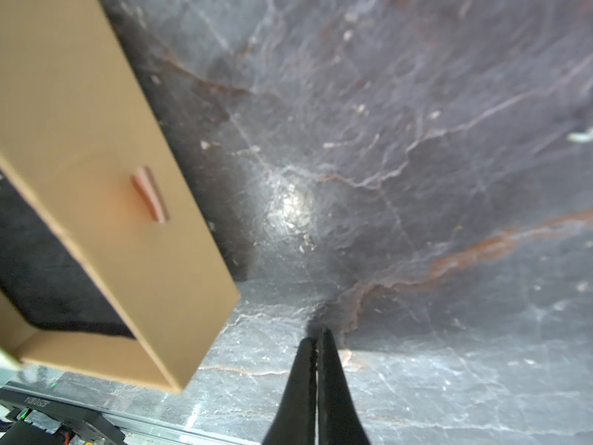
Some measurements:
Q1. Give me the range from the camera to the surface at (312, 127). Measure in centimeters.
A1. around 5.7cm

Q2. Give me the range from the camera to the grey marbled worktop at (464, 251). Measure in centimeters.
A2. around 6.1cm

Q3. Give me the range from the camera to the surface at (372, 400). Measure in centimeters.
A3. around 11.0cm

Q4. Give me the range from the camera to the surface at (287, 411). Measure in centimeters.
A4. around 6.5cm

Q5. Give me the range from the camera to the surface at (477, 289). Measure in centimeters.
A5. around 6.5cm

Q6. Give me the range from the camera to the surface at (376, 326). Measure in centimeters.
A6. around 8.5cm

